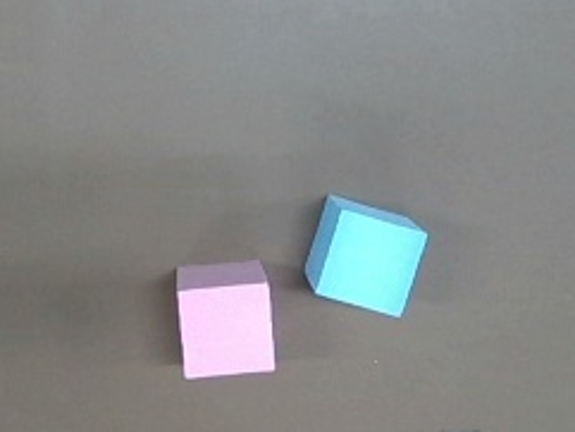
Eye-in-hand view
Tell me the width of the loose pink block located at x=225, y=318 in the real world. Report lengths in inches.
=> 2.3
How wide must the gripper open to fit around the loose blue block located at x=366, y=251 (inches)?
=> 2.8
